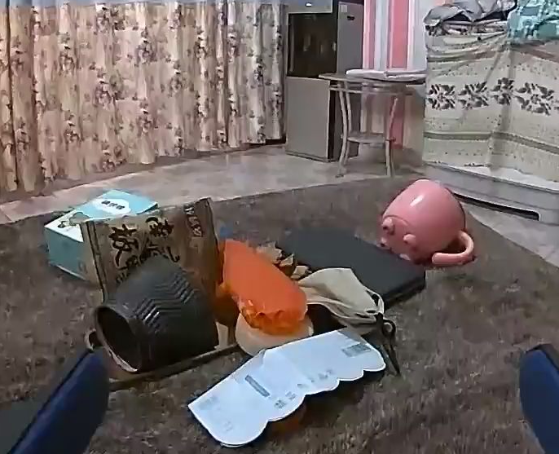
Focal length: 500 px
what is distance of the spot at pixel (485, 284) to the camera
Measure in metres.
0.46
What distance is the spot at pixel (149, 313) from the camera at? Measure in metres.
0.34
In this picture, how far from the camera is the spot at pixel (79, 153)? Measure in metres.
2.51
